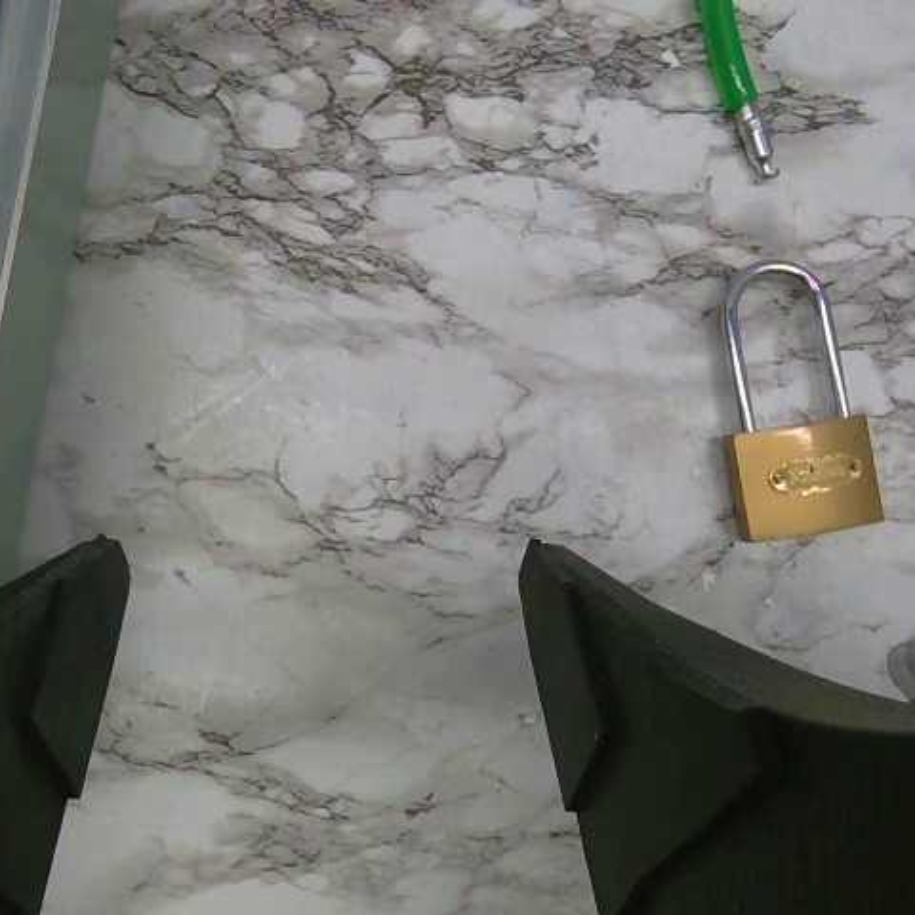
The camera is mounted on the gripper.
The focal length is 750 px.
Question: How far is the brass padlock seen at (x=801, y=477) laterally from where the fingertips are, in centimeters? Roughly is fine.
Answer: right 19

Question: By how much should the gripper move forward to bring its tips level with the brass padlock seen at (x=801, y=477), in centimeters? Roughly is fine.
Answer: 11

